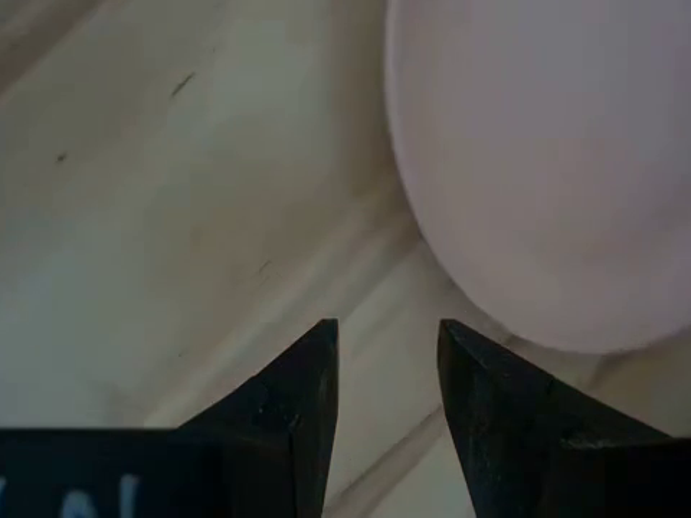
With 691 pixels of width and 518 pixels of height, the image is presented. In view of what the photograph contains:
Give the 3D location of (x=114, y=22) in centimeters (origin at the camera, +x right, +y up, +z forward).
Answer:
(-5.6, 5.8, 11.4)

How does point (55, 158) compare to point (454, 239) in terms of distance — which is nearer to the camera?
point (55, 158)

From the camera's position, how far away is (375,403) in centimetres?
16.6

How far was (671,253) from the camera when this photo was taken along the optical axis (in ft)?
0.644

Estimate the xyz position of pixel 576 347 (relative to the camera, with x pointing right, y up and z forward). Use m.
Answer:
(0.094, -0.036, 0.186)

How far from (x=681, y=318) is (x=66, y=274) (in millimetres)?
235

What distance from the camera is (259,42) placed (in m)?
0.126

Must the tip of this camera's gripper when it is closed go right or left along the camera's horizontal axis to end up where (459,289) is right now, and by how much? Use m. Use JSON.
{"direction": "right", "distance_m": 0.029}

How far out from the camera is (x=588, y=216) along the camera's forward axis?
6.96 inches

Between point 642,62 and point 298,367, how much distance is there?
175 millimetres

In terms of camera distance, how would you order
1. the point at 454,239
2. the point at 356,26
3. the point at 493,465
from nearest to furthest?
the point at 493,465, the point at 356,26, the point at 454,239

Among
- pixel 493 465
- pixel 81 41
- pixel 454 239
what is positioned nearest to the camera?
pixel 493 465

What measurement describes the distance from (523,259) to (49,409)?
16.0cm

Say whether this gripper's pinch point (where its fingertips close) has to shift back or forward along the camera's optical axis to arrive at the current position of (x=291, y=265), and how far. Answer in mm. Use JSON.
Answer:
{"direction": "forward", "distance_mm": 35}

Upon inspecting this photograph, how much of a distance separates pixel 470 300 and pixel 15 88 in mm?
144

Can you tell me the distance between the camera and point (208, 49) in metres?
0.123

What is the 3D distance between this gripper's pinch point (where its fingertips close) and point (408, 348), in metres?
0.058

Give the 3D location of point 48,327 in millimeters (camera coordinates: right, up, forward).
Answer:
(-80, -18, 125)

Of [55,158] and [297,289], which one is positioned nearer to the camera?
[55,158]

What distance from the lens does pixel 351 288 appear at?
0.500 ft

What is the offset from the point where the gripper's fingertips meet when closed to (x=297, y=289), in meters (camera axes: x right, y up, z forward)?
(-0.027, 0.011, 0.037)

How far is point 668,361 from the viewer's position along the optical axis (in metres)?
0.218

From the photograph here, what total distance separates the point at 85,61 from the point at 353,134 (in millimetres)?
72

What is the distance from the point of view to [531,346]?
18.4 cm

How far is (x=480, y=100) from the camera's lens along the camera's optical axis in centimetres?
15.2

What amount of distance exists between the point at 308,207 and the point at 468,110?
0.062 meters
